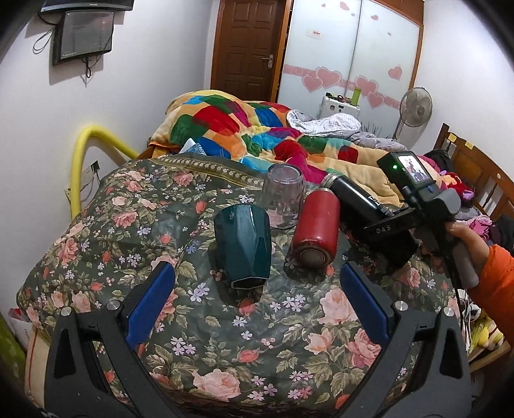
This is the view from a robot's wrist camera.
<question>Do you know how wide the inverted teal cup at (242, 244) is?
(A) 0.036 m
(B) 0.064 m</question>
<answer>B</answer>
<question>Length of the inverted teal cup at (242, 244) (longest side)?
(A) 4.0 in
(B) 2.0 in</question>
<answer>A</answer>
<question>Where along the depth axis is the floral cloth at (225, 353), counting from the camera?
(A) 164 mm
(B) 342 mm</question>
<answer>A</answer>
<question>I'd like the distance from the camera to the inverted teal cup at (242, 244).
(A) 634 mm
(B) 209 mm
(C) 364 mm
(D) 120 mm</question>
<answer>B</answer>
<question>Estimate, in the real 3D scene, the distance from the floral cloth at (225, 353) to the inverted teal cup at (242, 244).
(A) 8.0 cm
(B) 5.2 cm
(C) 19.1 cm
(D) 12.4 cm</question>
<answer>D</answer>
